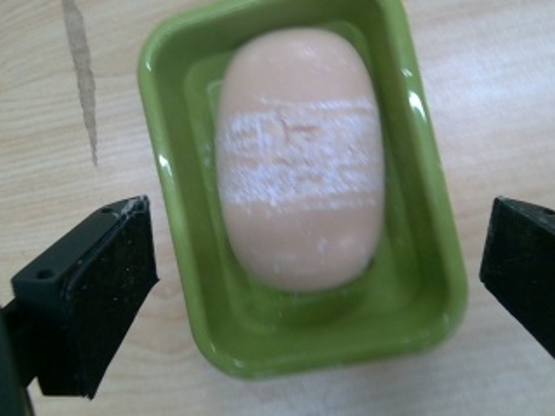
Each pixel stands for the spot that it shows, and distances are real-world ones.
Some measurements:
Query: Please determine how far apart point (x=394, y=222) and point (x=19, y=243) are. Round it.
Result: 7 inches.
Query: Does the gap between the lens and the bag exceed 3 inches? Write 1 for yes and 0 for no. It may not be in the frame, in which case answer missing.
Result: missing
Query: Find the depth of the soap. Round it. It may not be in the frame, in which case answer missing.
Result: 5 inches.
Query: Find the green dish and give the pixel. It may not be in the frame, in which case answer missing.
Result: (x=436, y=252)
